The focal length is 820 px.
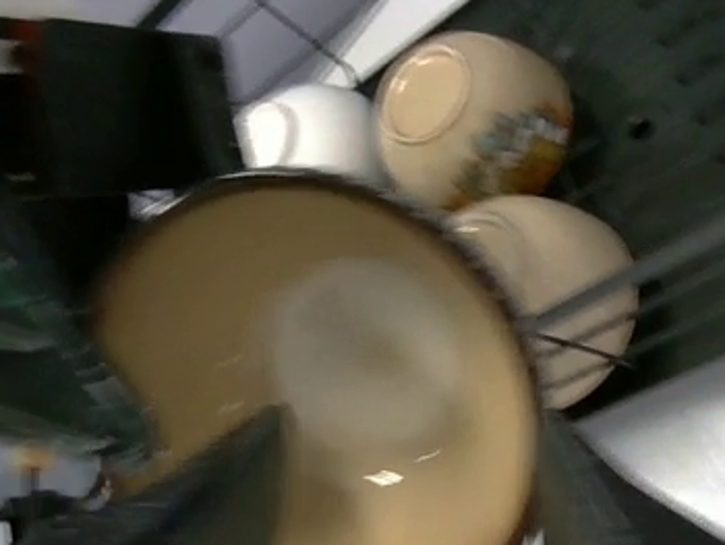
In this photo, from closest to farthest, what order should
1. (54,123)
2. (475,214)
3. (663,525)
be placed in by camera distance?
(663,525), (54,123), (475,214)

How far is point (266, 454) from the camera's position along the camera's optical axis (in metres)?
0.13

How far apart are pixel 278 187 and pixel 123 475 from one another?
76 mm

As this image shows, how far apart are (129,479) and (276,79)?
18.38 inches

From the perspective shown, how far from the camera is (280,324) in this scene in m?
0.19

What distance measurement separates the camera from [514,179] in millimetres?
442

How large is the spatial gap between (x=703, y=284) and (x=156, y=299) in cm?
31.1

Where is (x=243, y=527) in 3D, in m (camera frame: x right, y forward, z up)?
(-0.016, 0.112, -0.035)

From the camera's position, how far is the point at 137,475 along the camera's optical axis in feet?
0.62

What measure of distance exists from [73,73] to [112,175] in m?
0.03

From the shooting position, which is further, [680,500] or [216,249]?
[680,500]

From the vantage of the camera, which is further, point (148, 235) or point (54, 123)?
point (54, 123)

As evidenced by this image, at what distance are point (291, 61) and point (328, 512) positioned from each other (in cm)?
47.1

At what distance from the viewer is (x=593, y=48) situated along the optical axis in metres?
0.50

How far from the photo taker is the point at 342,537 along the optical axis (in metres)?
0.19

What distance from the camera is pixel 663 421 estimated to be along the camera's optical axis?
42.6 cm

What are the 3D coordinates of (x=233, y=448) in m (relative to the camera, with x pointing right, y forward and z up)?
(-0.019, 0.120, -0.026)

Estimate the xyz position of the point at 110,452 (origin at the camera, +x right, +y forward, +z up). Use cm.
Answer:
(-5.6, 18.6, -4.1)

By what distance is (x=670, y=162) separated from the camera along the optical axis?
0.45 metres

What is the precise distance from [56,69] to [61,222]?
41 millimetres

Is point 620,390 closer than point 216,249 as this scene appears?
No

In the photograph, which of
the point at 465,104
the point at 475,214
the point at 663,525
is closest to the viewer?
the point at 663,525

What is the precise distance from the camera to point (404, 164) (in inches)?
17.98
